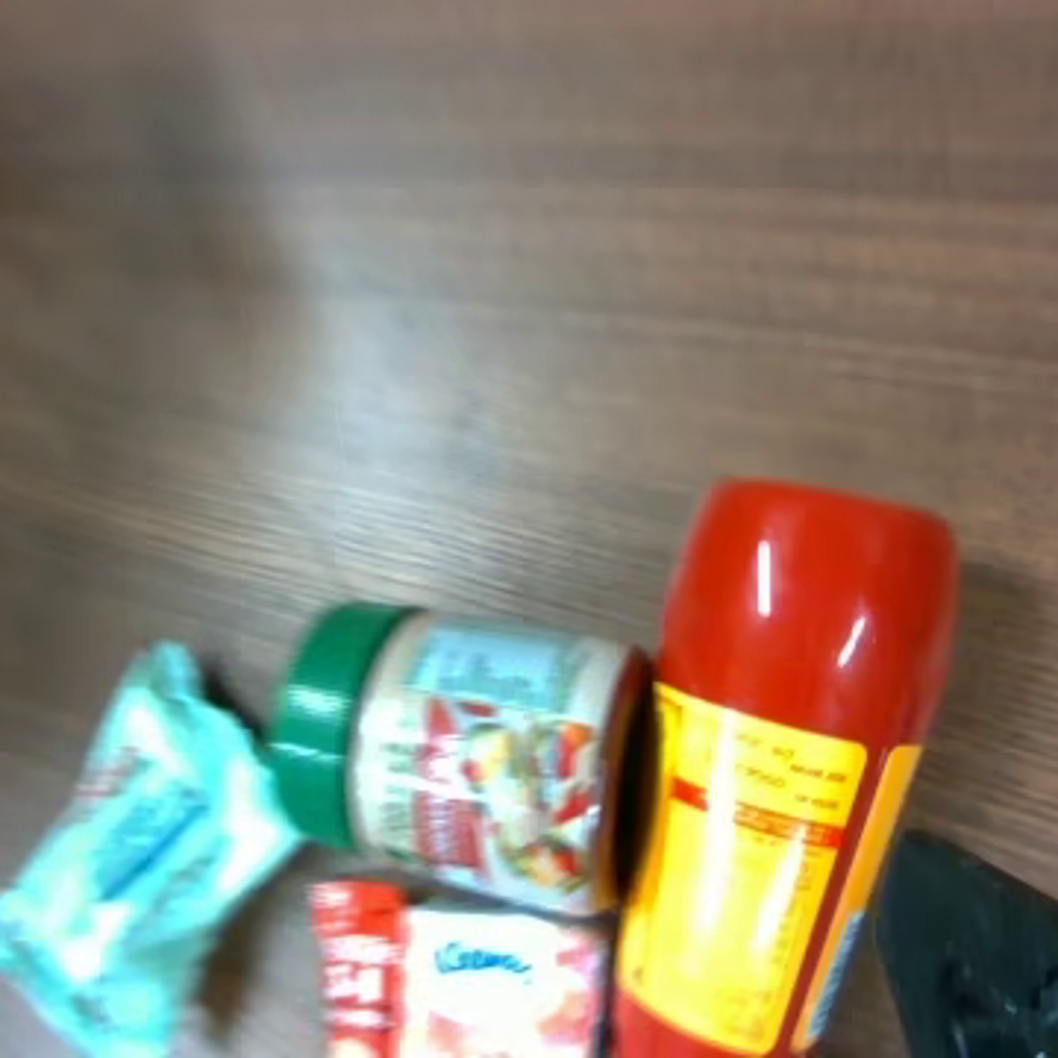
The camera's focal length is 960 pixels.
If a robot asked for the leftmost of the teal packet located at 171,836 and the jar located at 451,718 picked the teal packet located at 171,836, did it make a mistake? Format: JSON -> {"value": "no"}
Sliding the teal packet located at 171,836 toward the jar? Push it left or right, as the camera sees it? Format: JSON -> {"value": "right"}
